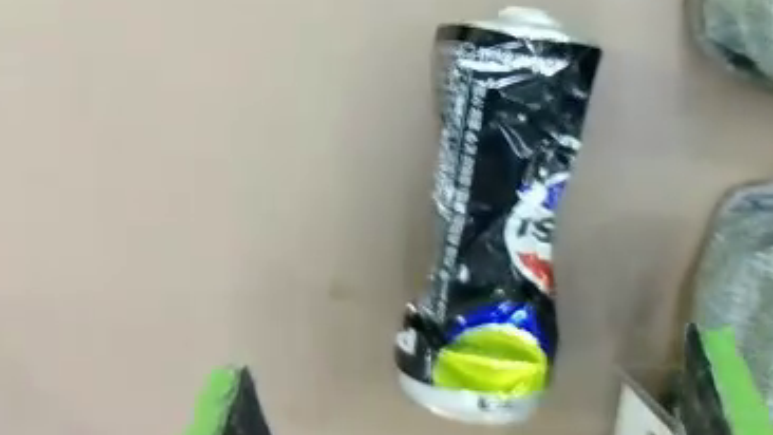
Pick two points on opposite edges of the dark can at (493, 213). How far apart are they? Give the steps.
Real span ~ 13.2 cm
Edge pixels: (464, 418), (523, 8)
Span in pixels = sqrt((523 - 464)**2 + (418 - 8)**2) = 414 px
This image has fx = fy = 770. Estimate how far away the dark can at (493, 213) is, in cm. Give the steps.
Distance = focal length * real span / span in pixels = 770 * 13.2 / 414 = 24.6 cm
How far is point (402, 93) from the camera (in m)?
0.29
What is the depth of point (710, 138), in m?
0.28
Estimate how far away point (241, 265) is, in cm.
30.3
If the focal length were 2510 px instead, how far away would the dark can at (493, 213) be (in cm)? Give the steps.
Distance = focal length * real span / span in pixels = 2510 * 13.2 / 414 = 80.0 cm
